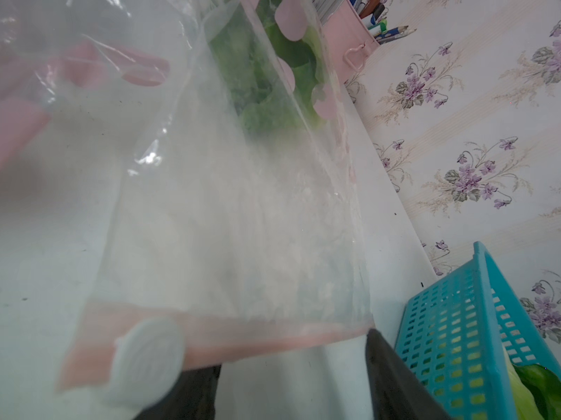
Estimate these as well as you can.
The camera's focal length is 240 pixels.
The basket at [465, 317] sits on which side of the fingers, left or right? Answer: right
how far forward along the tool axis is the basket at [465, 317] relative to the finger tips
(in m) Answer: 0.078 meters
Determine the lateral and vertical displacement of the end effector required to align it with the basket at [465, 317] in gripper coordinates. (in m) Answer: 0.145 meters to the right / 0.077 meters down
